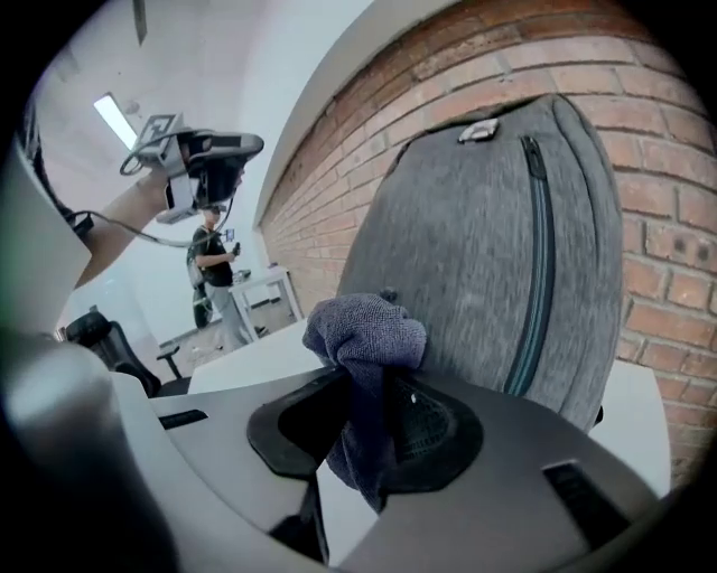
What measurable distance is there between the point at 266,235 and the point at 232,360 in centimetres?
236.1

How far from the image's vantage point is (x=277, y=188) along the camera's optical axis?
3.788ft

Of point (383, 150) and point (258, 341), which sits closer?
point (383, 150)

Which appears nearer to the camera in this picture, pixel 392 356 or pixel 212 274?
pixel 392 356

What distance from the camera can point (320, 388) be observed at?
0.07m

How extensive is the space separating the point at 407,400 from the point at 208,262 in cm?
173.7

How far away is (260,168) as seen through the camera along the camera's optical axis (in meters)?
0.79

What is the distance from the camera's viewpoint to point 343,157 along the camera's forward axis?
48.1 cm

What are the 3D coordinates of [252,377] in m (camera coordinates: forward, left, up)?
(0.311, 0.251, -0.210)

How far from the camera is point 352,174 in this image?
47.8 cm

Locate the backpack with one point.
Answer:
[482,246]

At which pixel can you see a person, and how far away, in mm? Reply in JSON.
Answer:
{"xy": [213, 280], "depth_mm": 1255}

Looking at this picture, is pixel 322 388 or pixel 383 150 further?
pixel 383 150

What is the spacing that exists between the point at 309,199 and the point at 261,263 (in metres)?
2.56

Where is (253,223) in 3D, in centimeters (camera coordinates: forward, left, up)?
(214.4, 162.4, 90.2)

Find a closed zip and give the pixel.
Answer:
[538,280]

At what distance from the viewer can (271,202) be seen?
1407 millimetres

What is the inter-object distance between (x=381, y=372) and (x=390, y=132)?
19.02 inches

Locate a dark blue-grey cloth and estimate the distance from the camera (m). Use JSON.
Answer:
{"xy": [364, 347], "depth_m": 0.091}

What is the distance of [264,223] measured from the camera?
203.1 cm

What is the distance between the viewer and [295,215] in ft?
3.25
